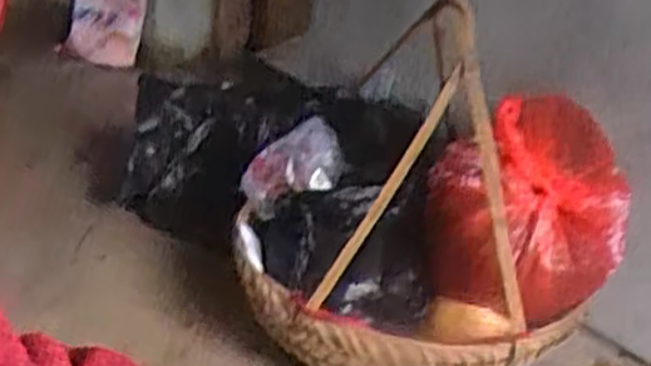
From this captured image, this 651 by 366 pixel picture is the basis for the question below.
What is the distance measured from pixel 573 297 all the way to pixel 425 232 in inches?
8.20

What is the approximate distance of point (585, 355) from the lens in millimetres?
1171

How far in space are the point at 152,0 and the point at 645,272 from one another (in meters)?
1.666

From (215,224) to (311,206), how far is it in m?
0.354

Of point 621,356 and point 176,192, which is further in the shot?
point 176,192

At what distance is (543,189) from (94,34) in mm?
1619

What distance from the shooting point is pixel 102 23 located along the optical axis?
2286 millimetres

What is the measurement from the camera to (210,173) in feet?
4.719

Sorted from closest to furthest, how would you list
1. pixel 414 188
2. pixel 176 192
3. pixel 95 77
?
pixel 414 188
pixel 176 192
pixel 95 77

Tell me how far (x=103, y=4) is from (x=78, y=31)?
0.339 feet

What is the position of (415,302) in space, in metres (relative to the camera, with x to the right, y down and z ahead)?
(0.111, 0.147, 1.062)

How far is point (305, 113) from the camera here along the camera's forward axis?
1297 mm

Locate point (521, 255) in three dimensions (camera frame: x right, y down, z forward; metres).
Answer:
(0.212, 0.078, 0.939)

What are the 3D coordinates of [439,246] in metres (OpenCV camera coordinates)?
(0.145, 0.081, 1.103)

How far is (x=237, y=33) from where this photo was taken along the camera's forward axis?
92.09 inches

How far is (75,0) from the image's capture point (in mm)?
2344

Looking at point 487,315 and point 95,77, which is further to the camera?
point 95,77

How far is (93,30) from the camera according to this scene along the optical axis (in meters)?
2.303

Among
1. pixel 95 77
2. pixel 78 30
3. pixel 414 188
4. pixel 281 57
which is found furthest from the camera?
pixel 281 57

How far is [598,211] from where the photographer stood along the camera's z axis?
0.994 m

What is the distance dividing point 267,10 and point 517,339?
1873mm

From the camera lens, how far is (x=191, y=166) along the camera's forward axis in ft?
4.635
